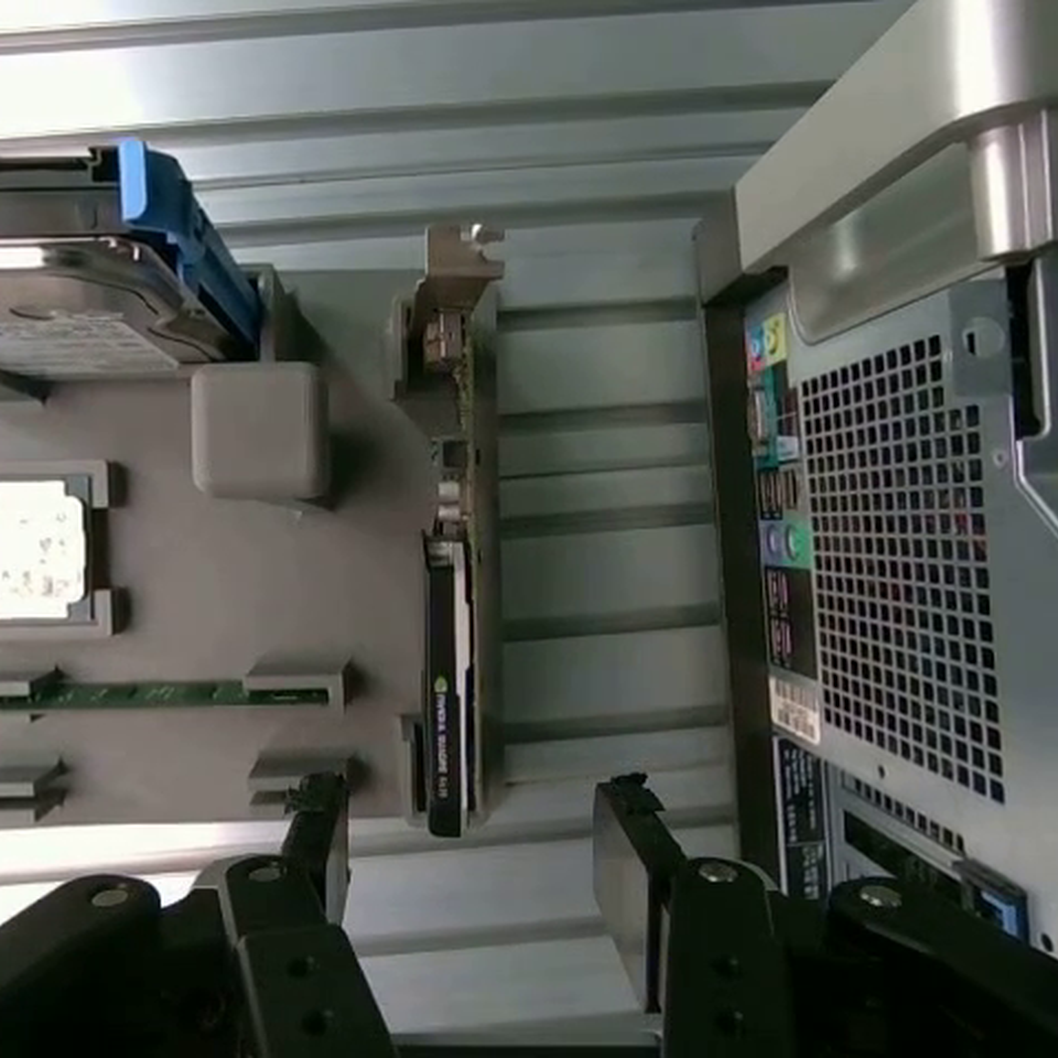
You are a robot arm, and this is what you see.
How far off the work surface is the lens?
It's 335 millimetres up.
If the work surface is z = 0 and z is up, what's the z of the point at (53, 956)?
It's 250 millimetres up.
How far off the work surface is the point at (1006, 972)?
It's 253 millimetres up.
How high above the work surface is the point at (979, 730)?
Its height is 130 millimetres.
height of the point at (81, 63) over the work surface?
Its height is 0 millimetres.
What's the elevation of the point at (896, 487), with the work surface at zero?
It's 106 millimetres up.
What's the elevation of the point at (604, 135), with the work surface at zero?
Its height is 0 millimetres.
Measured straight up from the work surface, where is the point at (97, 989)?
It's 245 millimetres up.
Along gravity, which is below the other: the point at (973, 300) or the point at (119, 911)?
The point at (973, 300) is lower.
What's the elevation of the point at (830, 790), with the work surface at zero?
It's 19 millimetres up.
